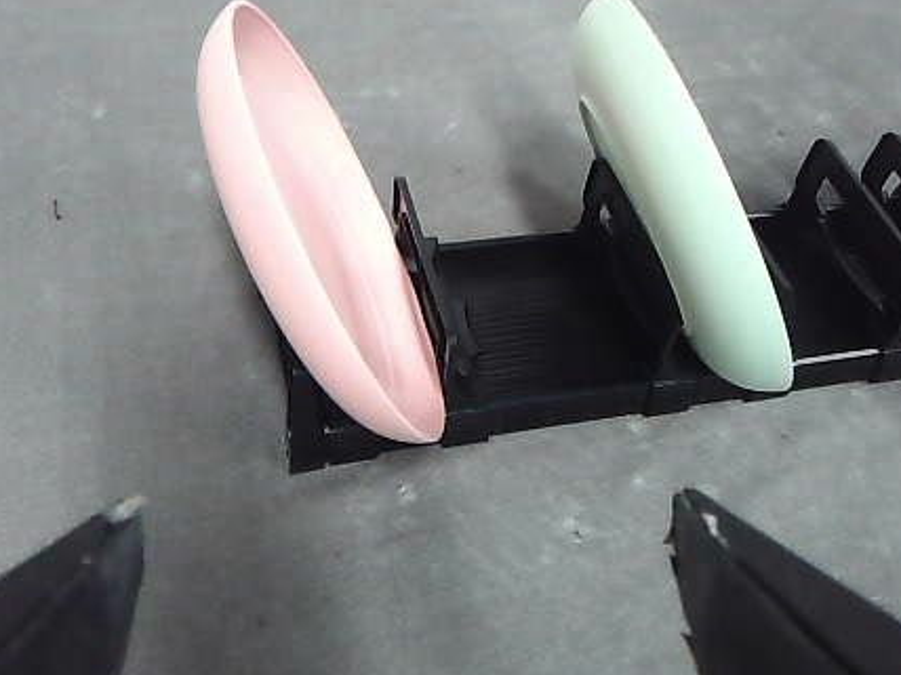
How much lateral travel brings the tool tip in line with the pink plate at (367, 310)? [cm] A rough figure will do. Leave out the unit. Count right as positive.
-2
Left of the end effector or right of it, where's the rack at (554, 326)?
right
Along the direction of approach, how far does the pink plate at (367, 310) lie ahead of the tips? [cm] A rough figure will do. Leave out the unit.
29
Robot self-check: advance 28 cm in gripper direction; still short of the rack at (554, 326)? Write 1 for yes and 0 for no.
1
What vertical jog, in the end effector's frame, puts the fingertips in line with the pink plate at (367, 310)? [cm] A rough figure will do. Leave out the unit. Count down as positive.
8
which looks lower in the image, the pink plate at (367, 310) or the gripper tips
the gripper tips
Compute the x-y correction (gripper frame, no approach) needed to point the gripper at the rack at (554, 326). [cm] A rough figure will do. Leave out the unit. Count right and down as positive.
8, 12
